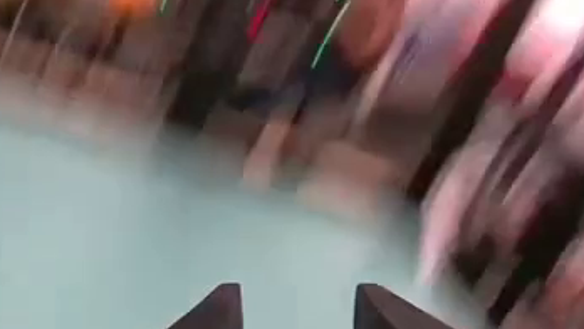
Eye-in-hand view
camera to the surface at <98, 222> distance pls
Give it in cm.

51.7 cm.

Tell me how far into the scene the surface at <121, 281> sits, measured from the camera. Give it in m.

0.447 m.

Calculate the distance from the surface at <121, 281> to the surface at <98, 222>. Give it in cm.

9.4 cm.

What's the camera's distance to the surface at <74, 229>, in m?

0.489 m.

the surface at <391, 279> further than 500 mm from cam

Yes.

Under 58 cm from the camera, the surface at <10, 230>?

Yes.

